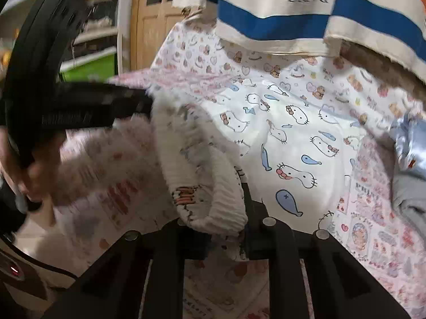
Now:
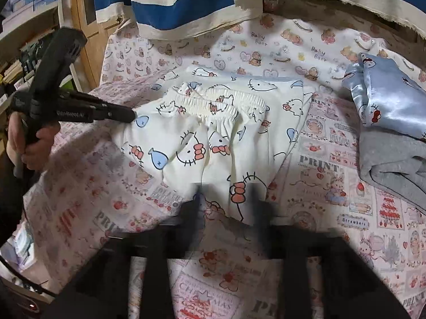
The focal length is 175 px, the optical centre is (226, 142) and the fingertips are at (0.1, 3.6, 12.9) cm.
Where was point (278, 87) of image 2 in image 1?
[339, 123]
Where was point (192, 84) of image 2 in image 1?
[270, 97]
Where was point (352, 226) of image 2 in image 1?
[387, 241]
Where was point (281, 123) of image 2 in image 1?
[346, 153]
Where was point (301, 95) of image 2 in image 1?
[358, 134]
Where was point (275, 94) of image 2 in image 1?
[338, 128]
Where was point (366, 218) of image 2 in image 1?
[395, 238]
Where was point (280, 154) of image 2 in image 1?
[347, 176]
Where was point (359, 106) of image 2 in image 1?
[399, 154]
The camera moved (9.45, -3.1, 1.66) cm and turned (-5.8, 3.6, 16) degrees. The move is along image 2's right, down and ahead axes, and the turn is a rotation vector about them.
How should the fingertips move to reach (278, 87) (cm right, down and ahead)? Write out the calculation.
In image 1: (339, 123)
Lens distortion: too large to triangulate
Estimated depth ≈ 27.9 cm
Right of the camera ≈ 9.0 cm
Down from the camera ≈ -9.4 cm
Offset = (right, down, depth) - fingertips = (9.0, -9.4, 27.9) - (0.1, 3.6, 12.9) = (8.9, -13.0, 15.0) cm
Would closing now pinch that exact spot? no
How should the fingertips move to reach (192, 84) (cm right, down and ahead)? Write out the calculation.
In image 1: (270, 97)
Lens distortion: too large to triangulate
Estimated depth ≈ 29.3 cm
Right of the camera ≈ -6.0 cm
Down from the camera ≈ -10.3 cm
Offset = (right, down, depth) - fingertips = (-6.0, -10.3, 29.3) - (0.1, 3.6, 12.9) = (-6.1, -13.9, 16.4) cm
Would closing now pinch that exact spot? no
